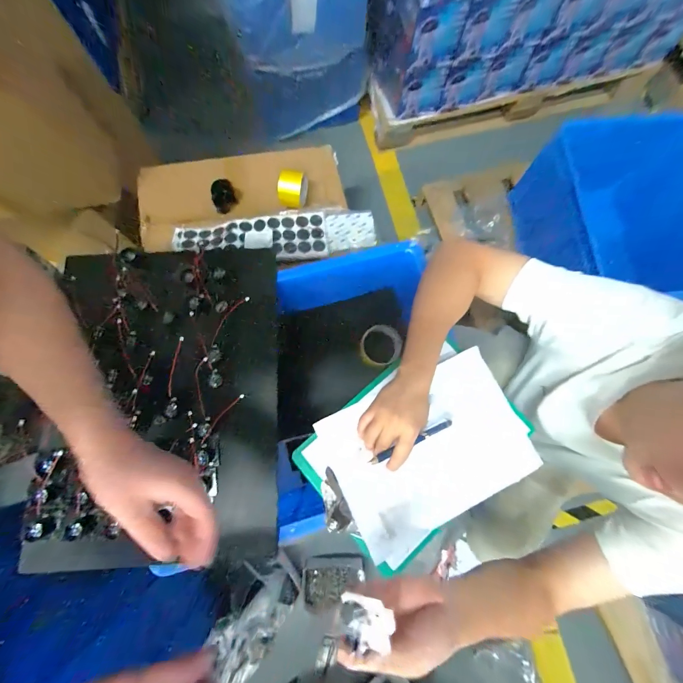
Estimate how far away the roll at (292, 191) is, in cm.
82.9
